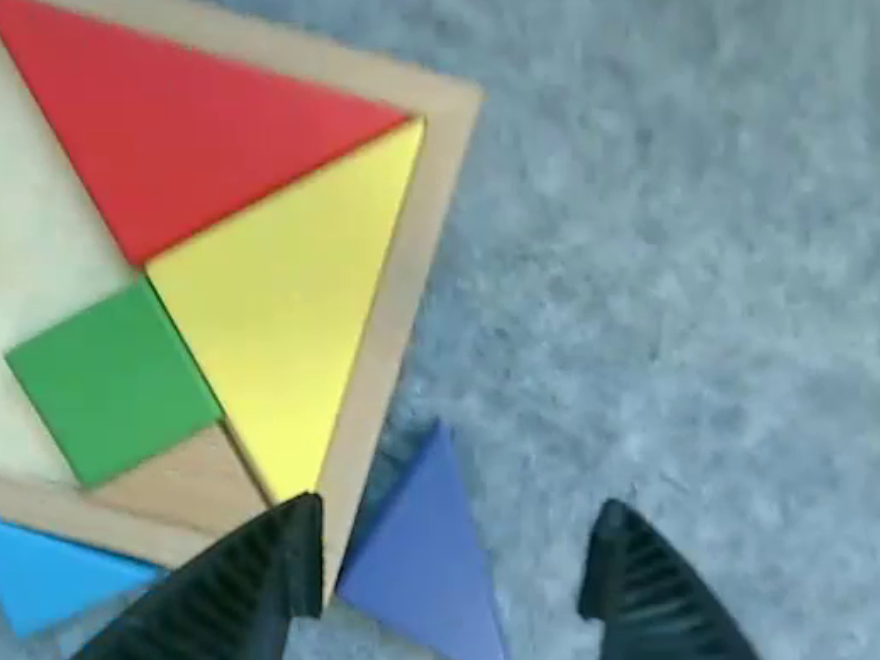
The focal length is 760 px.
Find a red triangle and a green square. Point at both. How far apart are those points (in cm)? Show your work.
Red triangle: pixel (175, 134), depth ≈ 16.9 cm
Green square: pixel (114, 385), depth ≈ 17.2 cm
Gap across the image ≈ 5.7 cm
Depth gap = 17.2 − 16.9 = 0.3 cm
Total distance = √(gap across the image² + depth gap²) = √(5.7² + 0.3²) = 5.7 cm
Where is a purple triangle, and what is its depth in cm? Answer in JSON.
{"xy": [416, 576], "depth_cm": 17.5}
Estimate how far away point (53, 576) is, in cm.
17.5
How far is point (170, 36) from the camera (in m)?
0.168
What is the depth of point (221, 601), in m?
0.099
